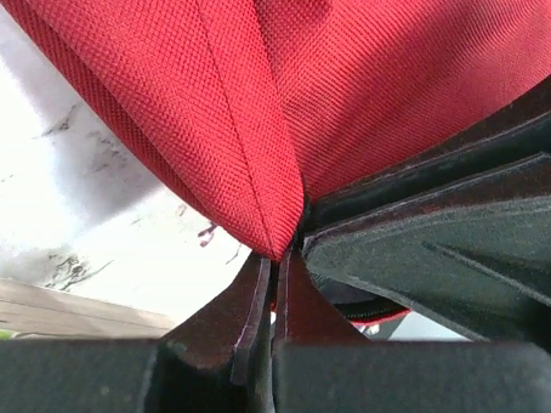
Depth reading at point (11, 243)?
=> From the lens, point (11, 243) is about 141 millimeters away.
how far apart point (345, 52) and point (312, 123)
=> The estimated distance from point (312, 123) to point (345, 52) is 23 millimeters.
Please report the distance between the lens and point (312, 123).
=> From the lens, point (312, 123) is about 145 millimeters away.
Can you see whether point (34, 181) or point (427, 67) is farther from the camera?
=> Of the two, point (34, 181) and point (427, 67), the farther is point (427, 67).
Tell me the distance from the viewpoint to point (345, 52).
=> From the lens, point (345, 52) is about 141 millimeters away.
